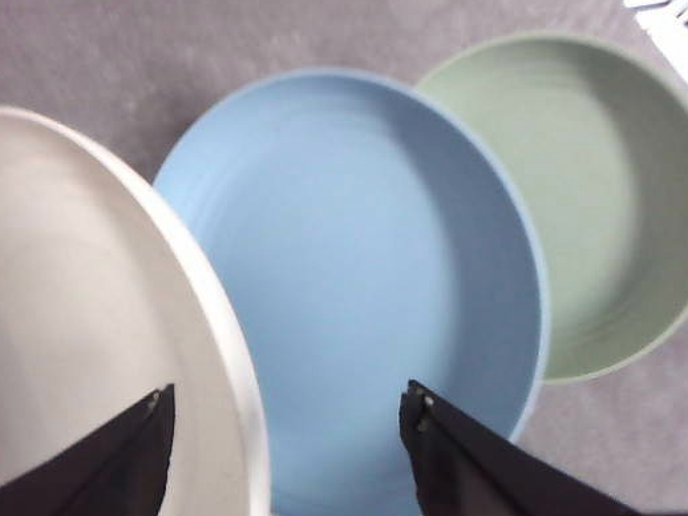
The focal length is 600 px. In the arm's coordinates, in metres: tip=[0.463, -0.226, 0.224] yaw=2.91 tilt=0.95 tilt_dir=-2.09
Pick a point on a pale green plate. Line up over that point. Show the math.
Pale green plate: pixel (601, 146)
Going straight down, the gripper lands at: (259, 429)
Error right in the picture ≈ 0.204 m
Error up in the picture ≈ 0.190 m
Picture right, in the arm's axes = (cos(yaw), sin(yaw)) = (cos(2.91), sin(2.91)) = (-0.973, 0.230)
Picture up, in the arm's axes = (-sin(yaw), cos(yaw)) = (-0.230, -0.973)
Move = error right × picture right + error up × picture up = 0.204 × (-0.973, 0.230) + 0.190 × (-0.230, -0.973) = (-0.242, -0.138) m
Target = tip + move = (0.463, -0.226) + (-0.242, -0.138) = (0.221, -0.364) m
Length of the move = √((-0.242)² + (-0.138)²) = 0.279 m
Lined up before the move (within 0.02 m)? 0.279 ≥ 0.02, so no
